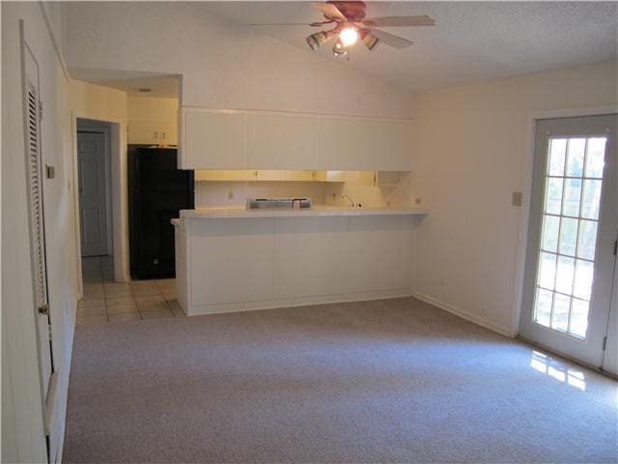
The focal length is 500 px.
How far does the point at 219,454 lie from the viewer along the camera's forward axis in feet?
8.63

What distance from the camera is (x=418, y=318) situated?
5.12 meters

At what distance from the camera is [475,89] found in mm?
4906

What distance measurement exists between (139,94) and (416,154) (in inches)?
141

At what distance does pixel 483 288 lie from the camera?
4918 millimetres

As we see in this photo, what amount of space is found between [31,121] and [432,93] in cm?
442

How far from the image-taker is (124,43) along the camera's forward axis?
4672 mm

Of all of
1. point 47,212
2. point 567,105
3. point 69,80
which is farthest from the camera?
point 69,80

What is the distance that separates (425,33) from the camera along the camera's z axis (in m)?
4.12

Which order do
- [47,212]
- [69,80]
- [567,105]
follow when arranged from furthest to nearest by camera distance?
[69,80], [567,105], [47,212]

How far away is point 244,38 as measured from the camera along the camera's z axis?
5.09 metres

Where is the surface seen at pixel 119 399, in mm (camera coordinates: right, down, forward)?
(-1230, 1086, 3215)

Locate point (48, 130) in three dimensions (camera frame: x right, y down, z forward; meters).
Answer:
(-1.54, -0.60, 2.93)

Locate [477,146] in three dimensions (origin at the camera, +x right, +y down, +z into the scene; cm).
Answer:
(167, -85, 491)

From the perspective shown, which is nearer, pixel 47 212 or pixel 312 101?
pixel 47 212

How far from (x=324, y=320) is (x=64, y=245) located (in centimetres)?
249

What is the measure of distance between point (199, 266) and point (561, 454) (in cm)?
349

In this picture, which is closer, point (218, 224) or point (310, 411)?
point (310, 411)

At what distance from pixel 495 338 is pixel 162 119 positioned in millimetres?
5058

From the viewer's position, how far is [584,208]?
394 cm

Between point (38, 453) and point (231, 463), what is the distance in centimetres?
107

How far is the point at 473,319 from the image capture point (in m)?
5.03

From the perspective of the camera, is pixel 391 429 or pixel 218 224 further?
pixel 218 224
